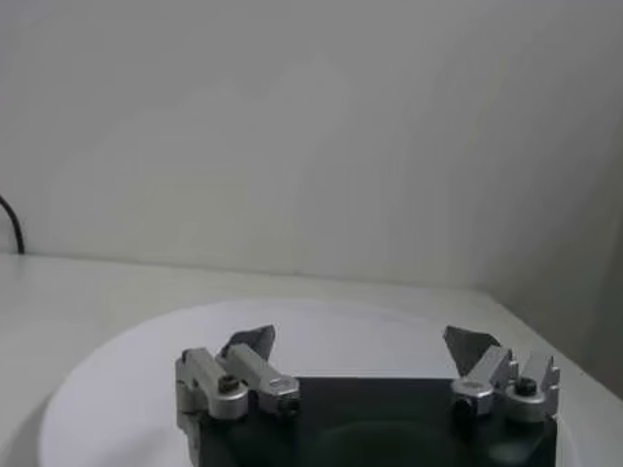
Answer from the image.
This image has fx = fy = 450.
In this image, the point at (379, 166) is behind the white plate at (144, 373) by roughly 271 millimeters.
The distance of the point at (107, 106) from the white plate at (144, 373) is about 382 millimeters.
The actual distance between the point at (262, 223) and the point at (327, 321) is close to 214 millimeters.
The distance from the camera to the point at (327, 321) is 433 millimeters.
